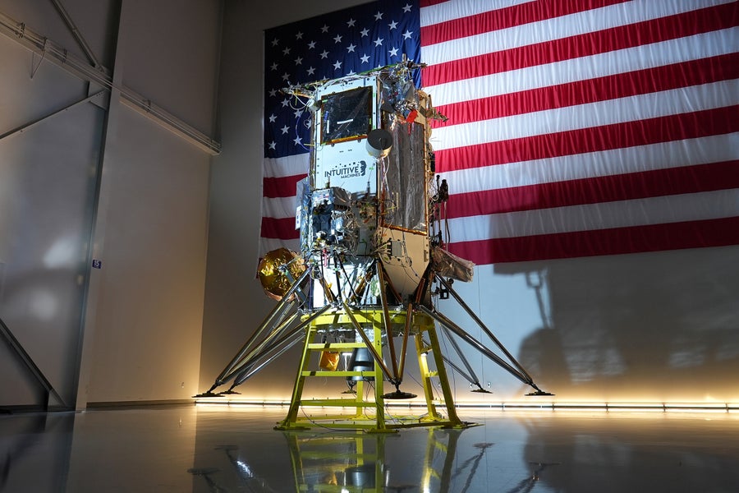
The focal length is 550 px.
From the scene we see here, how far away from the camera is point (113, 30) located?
898 centimetres

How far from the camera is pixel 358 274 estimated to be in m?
4.83

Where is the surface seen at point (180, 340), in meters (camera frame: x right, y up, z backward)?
(-3.43, -1.70, -10.02)

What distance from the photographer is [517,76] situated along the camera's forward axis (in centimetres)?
872

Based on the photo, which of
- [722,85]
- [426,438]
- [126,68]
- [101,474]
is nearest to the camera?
[101,474]

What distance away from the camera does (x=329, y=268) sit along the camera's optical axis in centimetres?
491

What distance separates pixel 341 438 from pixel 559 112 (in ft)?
21.3

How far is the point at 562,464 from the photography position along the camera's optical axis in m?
2.56

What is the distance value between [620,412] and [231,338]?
258 inches

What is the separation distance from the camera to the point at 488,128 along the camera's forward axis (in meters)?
8.76

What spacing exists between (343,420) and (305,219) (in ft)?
6.73

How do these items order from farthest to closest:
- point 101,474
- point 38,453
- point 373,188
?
point 373,188 > point 38,453 > point 101,474

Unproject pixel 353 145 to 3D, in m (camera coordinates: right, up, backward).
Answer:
(-0.15, 0.91, -5.01)

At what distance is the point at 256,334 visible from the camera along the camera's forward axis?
191 inches

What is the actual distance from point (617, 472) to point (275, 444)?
196cm

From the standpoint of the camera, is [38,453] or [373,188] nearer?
[38,453]

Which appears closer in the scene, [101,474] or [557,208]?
[101,474]

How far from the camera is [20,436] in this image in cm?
380

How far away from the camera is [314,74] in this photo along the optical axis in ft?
34.1

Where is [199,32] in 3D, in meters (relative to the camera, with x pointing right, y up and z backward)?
(-3.44, 4.32, -11.16)

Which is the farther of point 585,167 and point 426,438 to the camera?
point 585,167

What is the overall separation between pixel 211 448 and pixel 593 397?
6.12m

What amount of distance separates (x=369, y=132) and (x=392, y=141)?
0.22 metres
